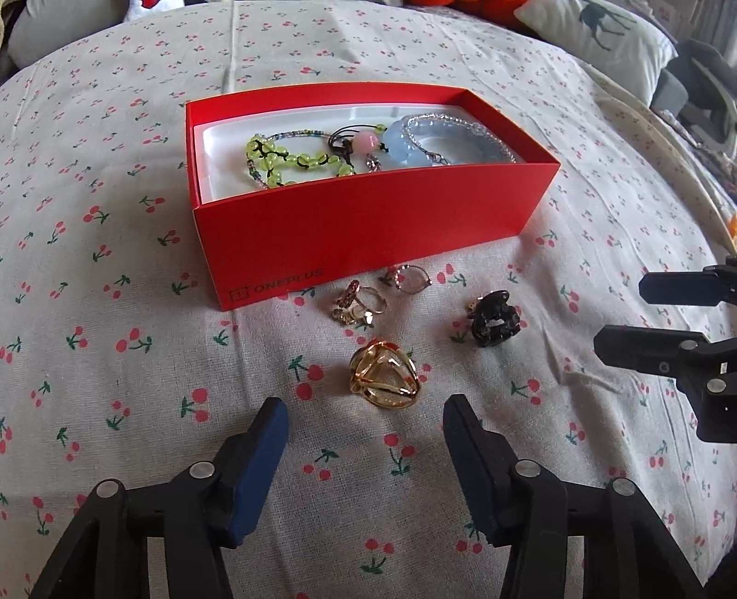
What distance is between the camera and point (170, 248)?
0.471ft

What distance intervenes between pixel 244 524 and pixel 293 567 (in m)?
0.039

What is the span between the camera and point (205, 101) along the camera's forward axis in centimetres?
13.2

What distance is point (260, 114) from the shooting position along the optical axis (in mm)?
152

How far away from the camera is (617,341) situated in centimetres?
11.5

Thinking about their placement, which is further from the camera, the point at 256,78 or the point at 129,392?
the point at 256,78

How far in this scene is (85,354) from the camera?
0.110 m

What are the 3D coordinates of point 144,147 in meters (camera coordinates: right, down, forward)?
(-0.155, -0.112, 0.177)

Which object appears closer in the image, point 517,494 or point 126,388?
point 517,494

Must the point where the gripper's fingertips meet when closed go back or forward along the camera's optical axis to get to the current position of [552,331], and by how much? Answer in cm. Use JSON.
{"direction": "forward", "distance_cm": 2.9}

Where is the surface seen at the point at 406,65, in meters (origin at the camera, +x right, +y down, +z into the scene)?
(0.044, -0.284, 0.318)

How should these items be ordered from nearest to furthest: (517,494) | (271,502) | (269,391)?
(517,494) → (271,502) → (269,391)

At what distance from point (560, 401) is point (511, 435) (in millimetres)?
33

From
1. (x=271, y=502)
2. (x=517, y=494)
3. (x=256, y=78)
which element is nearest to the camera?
(x=517, y=494)

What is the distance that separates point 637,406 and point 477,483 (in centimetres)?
13.0

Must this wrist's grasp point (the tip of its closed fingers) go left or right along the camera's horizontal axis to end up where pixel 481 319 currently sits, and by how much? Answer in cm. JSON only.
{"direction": "right", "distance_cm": 5.0}

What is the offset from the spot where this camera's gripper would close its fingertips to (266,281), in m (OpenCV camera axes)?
(-0.041, -0.046, 0.004)

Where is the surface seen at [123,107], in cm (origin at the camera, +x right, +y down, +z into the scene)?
(-21.8, -18.0, 20.1)

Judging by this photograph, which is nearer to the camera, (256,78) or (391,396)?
(391,396)

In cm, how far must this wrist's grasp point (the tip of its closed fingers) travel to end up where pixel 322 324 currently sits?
3.7

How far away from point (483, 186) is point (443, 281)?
0.052 m

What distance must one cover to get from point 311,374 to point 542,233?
16.7 centimetres

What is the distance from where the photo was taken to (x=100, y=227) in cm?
13.9

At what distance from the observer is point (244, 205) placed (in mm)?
99

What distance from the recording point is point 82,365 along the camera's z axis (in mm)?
107

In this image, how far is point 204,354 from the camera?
0.407 ft
